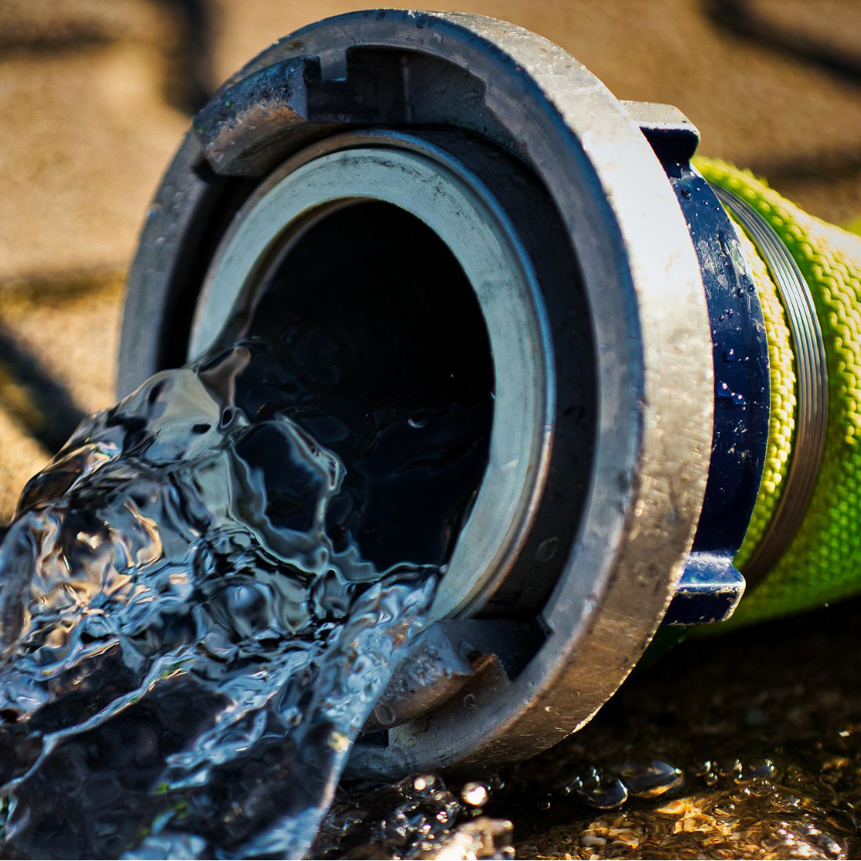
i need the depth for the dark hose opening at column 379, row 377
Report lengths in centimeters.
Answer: 20.4 cm.
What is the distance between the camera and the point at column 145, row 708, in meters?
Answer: 0.183 m.
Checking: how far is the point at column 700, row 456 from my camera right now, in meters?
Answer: 0.161 m.
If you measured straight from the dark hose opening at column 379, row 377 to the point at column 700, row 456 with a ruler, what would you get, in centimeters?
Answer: 5.6 cm.
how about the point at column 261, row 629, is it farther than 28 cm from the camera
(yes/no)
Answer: No.
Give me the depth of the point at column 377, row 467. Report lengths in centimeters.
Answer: 19.6 cm.
